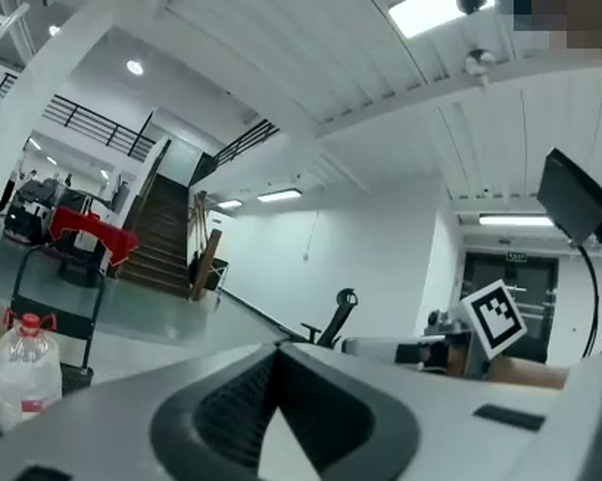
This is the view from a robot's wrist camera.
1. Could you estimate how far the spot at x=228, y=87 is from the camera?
1.71 meters from the camera.
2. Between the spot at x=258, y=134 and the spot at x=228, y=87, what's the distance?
It's about 2.58 meters.
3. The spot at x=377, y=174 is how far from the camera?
The spot at x=377, y=174 sits about 3.00 meters away.
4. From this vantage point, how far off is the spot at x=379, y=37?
Roughly 1.22 meters.
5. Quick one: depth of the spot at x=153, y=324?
Roughly 1.80 meters from the viewpoint.
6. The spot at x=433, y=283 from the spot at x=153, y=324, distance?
Close to 3.07 meters.
